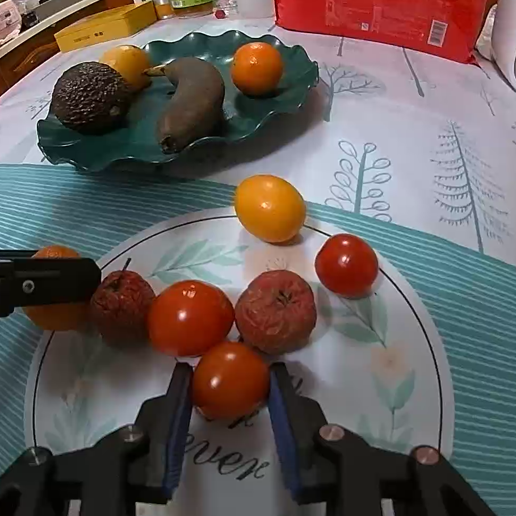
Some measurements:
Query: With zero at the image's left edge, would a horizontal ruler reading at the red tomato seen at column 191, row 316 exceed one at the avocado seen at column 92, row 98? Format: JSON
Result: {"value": "yes"}
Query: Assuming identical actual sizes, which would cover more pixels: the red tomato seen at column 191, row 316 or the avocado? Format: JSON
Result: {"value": "the red tomato"}
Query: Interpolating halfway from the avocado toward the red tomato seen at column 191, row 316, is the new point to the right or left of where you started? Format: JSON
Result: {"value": "right"}
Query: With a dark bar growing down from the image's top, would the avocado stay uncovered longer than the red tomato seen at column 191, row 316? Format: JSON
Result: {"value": "no"}
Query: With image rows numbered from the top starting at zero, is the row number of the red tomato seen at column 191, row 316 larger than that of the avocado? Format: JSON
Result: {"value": "yes"}
